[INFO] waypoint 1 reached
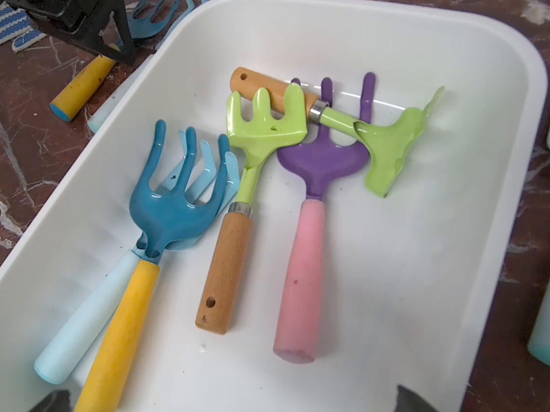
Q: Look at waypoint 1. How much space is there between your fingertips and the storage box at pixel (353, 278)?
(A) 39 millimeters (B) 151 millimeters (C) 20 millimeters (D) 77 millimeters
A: (B) 151 millimeters
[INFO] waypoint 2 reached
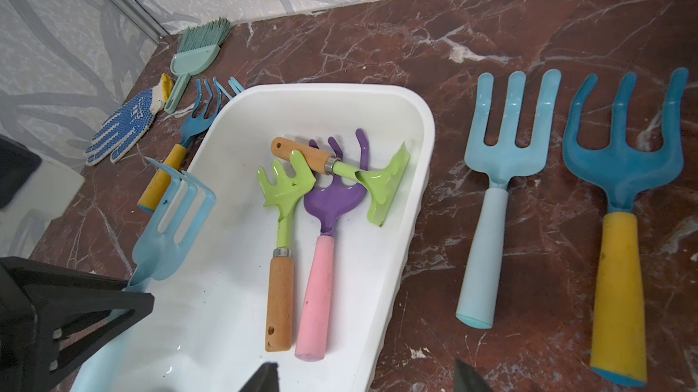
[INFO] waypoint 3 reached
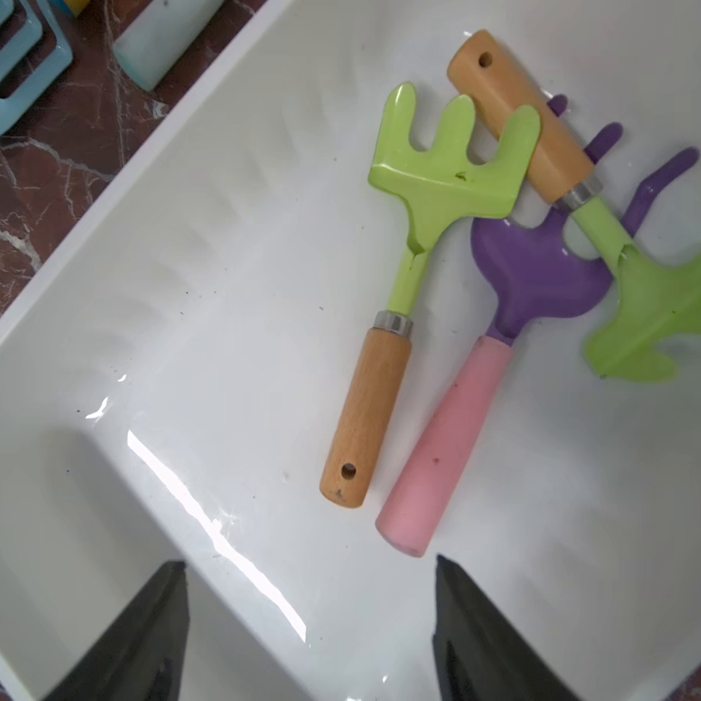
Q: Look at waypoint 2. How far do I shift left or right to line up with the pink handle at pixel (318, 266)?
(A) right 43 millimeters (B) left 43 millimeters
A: (B) left 43 millimeters
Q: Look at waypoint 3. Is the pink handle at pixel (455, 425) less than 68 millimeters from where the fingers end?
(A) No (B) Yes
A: (A) No
